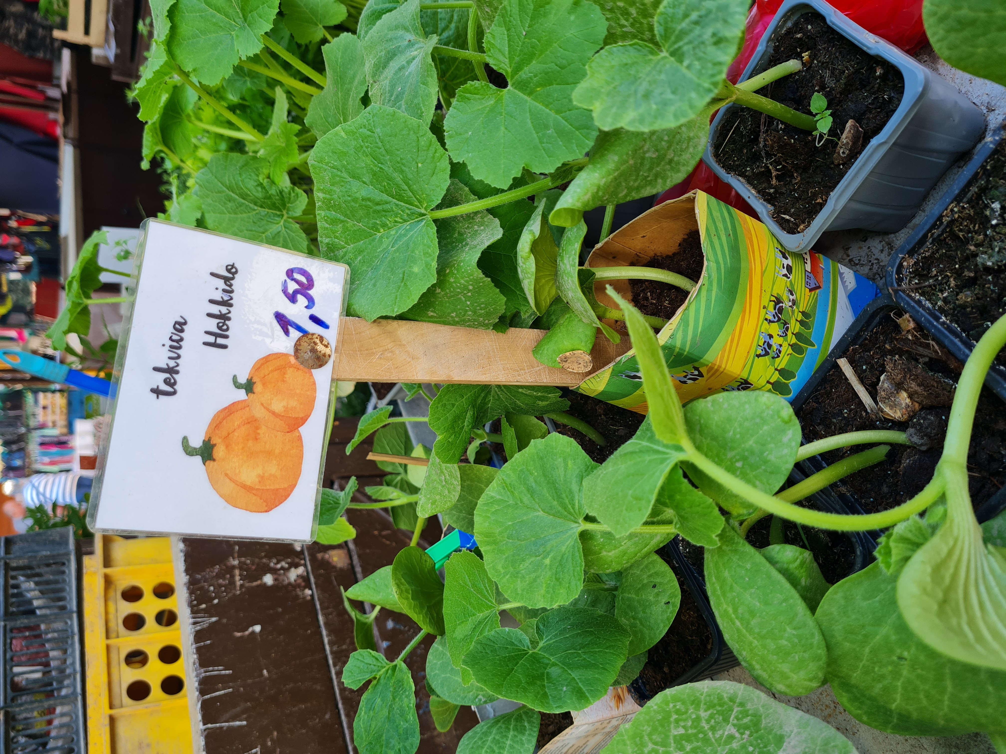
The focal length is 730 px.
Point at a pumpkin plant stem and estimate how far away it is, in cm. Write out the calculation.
Position in the image: (507, 195)
Edge pixels: (431, 217), (585, 163)
Span in pixels = √((585 - 431)² + (217 - 163)²) = 163 px
Physical span ≈ 7.2 cm
Depth = focal length × physical span / span in pixels = 730 × 7.2 / 163 = 32.2 cm
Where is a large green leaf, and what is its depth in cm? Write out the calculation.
Position in the image: (379, 207)
Edge pixels: (375, 105), (385, 314)
Span in pixels = √((385 - 375)² + (314 - 105)²) = 209 px
Physical span ≈ 9.3 cm
Depth = focal length × physical span / span in pixels = 730 × 9.3 / 209 = 32.5 cm
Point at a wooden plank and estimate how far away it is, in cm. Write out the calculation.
Position in the image: (452, 355)
Edge pixels: (339, 349), (627, 351)
Span in pixels = √((627 - 339)² + (351 - 349)²) = 288 px
Physical span ≈ 12.7 cm
Depth = focal length × physical span / span in pixels = 730 × 12.7 / 288 = 32.2 cm
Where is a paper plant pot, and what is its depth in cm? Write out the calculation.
Position in the image: (729, 306)
Edge pixels: (599, 300), (872, 298)
Span in pixels = √((872 - 599)² + (300 - 298)²) = 273 px
Physical span ≈ 11.7 cm
Depth = focal length × physical span / span in pixels = 730 × 11.7 / 273 = 31.3 cm
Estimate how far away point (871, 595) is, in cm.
23.1
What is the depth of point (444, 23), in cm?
39.5
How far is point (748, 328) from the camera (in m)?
0.30
